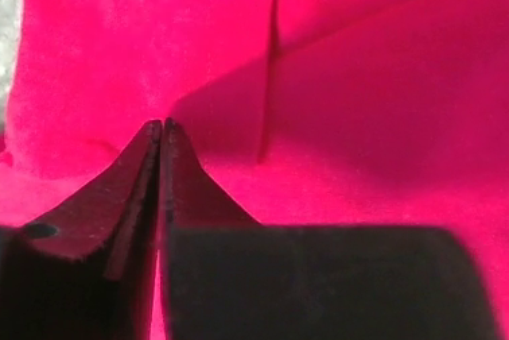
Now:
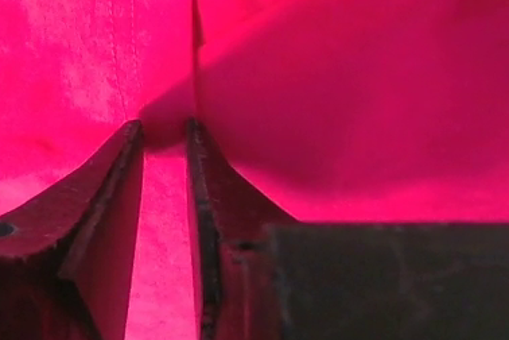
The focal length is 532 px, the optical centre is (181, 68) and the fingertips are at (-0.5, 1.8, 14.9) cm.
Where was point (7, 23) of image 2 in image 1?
[82, 25]
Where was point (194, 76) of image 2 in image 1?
[267, 84]
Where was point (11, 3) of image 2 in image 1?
[88, 6]
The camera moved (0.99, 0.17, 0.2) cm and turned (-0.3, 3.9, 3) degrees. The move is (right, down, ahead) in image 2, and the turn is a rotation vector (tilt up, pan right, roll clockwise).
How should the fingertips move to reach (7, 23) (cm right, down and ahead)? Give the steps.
Match in image 1: (82, 25)
Lens distortion: small
Corrected for the turn = (82, 25) rotated by (0.3, -3.9, -3) degrees = (42, 28)
Shift in x = 42 - 7 = 35 px
Pixels from centre = 42 - 181 = -139 px
Depth = (focal length * move right - pixels from centre * move ahead) / shift = (532 * 0.99 - (-139) * 0.2) / 35 = (526.68 - (-27.8)) / 35 = 554.48 / 35 = 15.8 cm
Right of the camera = (x - centre x) * depth / focal length = (7 - 181) * 15.8 / 532 = -5.2 cm
Down from the camera = (y - centre y) * depth / focal length = (23 - 68) * 15.8 / 532 = -1.3 cm
From the fingertips = (right, down, depth) - fingertips = (-5.2, -1.3, 15.8) - (-0.5, 1.8, 14.9) = (-4.7, -3.1, 0.9) cm
Between the fingers? no
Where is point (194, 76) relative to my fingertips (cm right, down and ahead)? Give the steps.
Match in image 1: (267, 84)
Lens distortion: small
Corrected for the turn = (267, 84) rotated by (0.3, -3.9, -3) degrees = (231, 78)
Shift in x = 231 - 194 = 37 px
Pixels from centre = 231 - 181 = 50 px
Depth = (focal length * move right - pixels from centre * move ahead) / shift = (532 * 0.99 - 50 * 0.2) / 37 = (526.68 - 10) / 37 = 516.68 / 37 = 14.0 cm
Right of the camera = (x - centre x) * depth / focal length = (194 - 181) * 14.0 / 532 = 0.3 cm
Down from the camera = (y - centre y) * depth / focal length = (76 - 68) * 14.0 / 532 = 0.2 cm
From the fingertips = (right, down, depth) - fingertips = (0.3, 0.2, 14.0) - (-0.5, 1.8, 14.9) = (0.8, -1.6, -0.9) cm
Between the fingers? maybe
